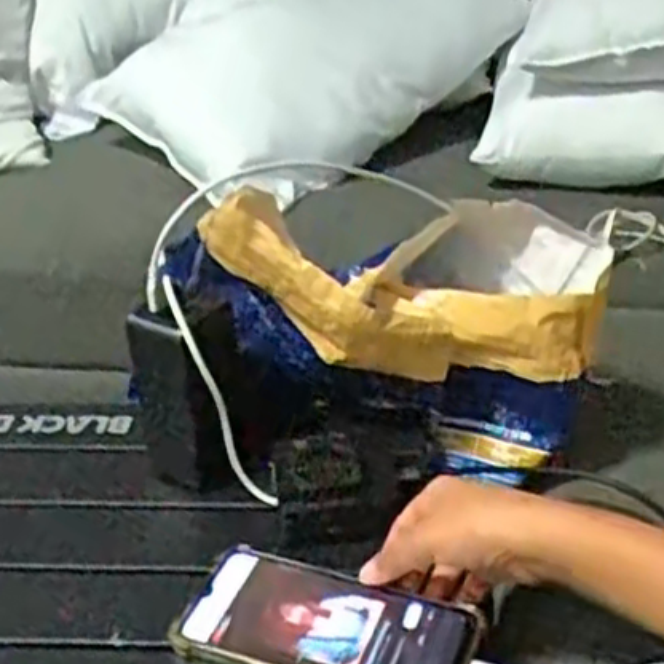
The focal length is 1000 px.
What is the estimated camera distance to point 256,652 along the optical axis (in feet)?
1.855

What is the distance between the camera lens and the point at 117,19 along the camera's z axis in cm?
135.6

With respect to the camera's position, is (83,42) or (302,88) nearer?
(302,88)

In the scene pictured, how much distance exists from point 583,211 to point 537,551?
76.6 centimetres

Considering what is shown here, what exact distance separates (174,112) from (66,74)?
0.242 metres

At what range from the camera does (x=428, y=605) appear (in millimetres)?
582

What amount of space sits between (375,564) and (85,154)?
3.185 ft

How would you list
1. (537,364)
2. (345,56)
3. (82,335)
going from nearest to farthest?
(537,364) < (82,335) < (345,56)

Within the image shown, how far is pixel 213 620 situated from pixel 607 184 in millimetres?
783

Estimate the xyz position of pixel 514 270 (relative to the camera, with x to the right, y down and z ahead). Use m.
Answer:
(0.137, -0.046, 0.745)

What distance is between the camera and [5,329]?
1131 mm

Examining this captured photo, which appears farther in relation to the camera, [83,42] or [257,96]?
[83,42]

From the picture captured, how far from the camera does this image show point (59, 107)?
54.18 inches

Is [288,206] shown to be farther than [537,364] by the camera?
Yes

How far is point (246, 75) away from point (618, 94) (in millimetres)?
435

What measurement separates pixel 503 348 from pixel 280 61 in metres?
0.647

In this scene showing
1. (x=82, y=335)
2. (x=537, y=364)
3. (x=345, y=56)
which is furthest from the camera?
(x=345, y=56)

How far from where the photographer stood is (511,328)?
0.674m

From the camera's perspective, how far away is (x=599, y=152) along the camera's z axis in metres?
1.142

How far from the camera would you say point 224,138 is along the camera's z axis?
1214 mm

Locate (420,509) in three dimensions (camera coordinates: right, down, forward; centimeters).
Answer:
(5.1, 10.3, 57.9)

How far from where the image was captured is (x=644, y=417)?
75.7 centimetres

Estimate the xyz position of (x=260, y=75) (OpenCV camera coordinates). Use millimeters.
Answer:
(-84, -306, 1198)
